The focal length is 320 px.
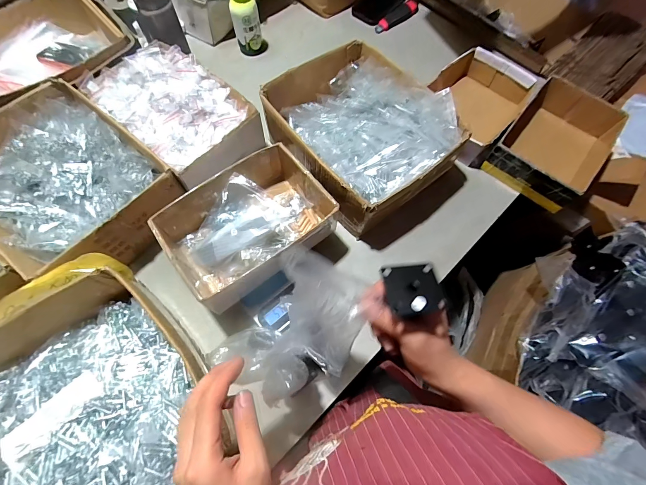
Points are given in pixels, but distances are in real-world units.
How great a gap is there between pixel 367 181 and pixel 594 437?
1.404ft

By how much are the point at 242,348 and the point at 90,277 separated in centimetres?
24.0

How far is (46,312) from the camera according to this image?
451 mm

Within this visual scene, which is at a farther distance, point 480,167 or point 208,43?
point 208,43

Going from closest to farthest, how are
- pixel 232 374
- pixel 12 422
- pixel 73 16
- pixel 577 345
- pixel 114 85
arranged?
pixel 232 374 < pixel 12 422 < pixel 577 345 < pixel 114 85 < pixel 73 16

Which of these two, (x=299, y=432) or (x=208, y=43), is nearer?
(x=299, y=432)

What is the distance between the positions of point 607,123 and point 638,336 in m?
0.411

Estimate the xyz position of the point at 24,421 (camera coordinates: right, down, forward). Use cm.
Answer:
(-37.9, 22.7, 40.0)

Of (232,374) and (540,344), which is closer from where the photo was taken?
(232,374)

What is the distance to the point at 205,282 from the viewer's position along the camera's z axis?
51.5 cm

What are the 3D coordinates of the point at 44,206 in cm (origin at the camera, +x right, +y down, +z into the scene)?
(-47.0, -6.1, 53.2)

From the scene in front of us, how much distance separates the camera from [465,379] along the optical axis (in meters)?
0.328

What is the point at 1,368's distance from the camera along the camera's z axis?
1.462 feet

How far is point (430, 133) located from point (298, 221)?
0.282 metres

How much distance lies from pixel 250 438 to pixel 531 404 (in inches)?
12.04

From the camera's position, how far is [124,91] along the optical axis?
590 millimetres

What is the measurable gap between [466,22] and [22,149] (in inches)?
38.41

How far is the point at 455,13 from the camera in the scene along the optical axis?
2.558 feet

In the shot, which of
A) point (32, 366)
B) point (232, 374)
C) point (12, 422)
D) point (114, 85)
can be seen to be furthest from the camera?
point (114, 85)

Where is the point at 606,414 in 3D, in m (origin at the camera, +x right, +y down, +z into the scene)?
(0.432, 0.262, 0.481)

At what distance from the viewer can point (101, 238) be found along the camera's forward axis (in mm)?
473

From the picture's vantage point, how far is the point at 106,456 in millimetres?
365

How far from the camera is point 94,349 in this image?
45.5 centimetres
